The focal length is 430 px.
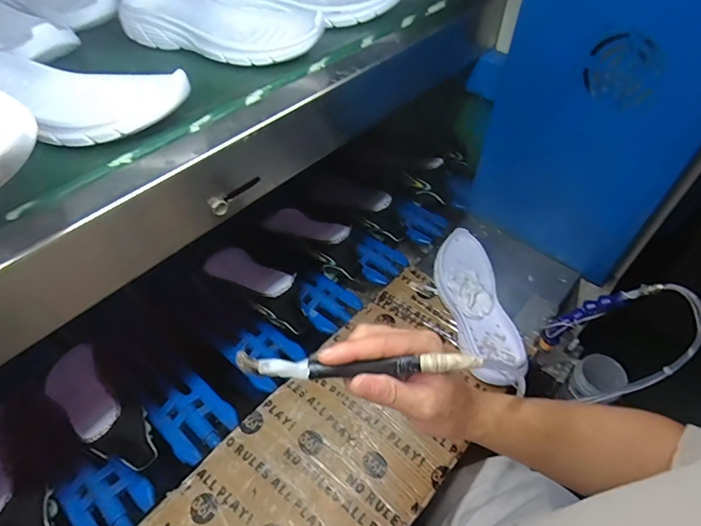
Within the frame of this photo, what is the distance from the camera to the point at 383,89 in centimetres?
81.8

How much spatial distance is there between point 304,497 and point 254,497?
62 millimetres

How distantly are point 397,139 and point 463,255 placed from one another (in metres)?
0.29

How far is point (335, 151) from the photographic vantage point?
914mm

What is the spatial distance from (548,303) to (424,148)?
396mm

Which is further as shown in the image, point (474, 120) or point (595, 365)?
point (474, 120)

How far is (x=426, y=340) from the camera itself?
0.33 meters

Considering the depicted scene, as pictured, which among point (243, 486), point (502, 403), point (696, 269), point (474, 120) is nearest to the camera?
point (502, 403)

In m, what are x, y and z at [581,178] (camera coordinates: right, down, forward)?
(0.450, -0.166, 0.844)

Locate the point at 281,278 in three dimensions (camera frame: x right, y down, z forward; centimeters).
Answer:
(-11.1, 2.5, 69.4)

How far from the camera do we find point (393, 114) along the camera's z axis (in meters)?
0.85

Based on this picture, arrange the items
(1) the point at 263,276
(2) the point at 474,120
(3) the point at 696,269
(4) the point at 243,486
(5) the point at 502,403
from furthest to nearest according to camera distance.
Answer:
(3) the point at 696,269
(2) the point at 474,120
(1) the point at 263,276
(4) the point at 243,486
(5) the point at 502,403

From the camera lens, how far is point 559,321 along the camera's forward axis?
0.65 m

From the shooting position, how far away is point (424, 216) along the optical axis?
3.144 feet

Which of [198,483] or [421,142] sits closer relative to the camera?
[198,483]

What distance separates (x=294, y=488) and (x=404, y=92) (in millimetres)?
682

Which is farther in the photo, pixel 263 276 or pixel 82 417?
pixel 263 276

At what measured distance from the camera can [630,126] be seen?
674 millimetres

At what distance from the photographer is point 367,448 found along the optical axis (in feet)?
1.89

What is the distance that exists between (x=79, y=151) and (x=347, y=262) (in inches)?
18.80

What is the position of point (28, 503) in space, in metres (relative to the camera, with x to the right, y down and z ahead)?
(-0.377, 0.282, 0.507)

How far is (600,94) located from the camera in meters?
0.63

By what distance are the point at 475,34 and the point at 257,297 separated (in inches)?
22.57
